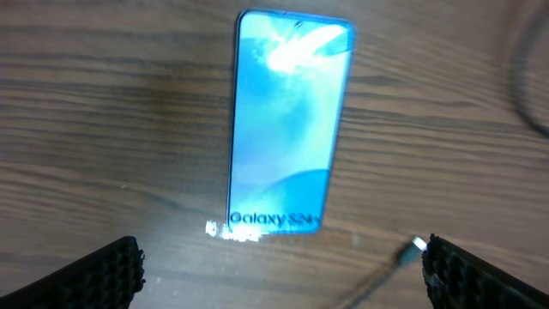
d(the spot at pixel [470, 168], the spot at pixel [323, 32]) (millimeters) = 176
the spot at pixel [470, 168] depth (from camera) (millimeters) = 238
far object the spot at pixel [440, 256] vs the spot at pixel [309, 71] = spot at pixel [309, 71]
